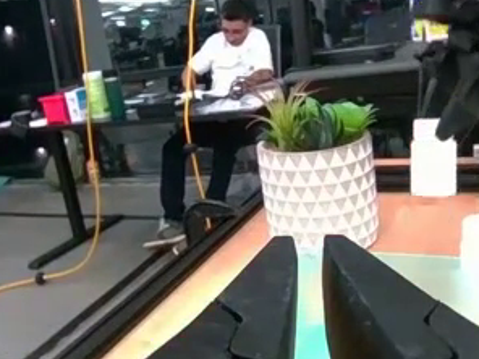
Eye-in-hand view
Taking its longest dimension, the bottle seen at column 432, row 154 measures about 2.8 inches.
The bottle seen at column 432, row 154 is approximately 1.6 inches in width.
